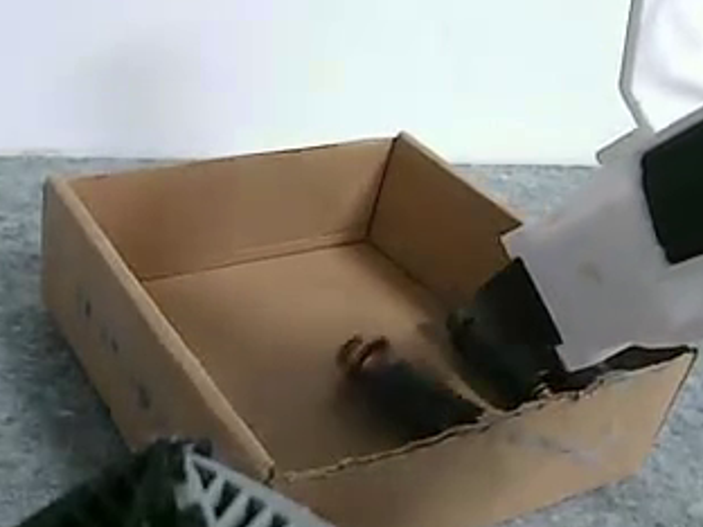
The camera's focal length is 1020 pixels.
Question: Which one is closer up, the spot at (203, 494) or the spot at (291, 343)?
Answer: the spot at (203, 494)

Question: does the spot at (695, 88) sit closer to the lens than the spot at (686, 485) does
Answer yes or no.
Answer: yes

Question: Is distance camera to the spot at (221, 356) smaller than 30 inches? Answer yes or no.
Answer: yes

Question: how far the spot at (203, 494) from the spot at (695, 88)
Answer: 7 inches

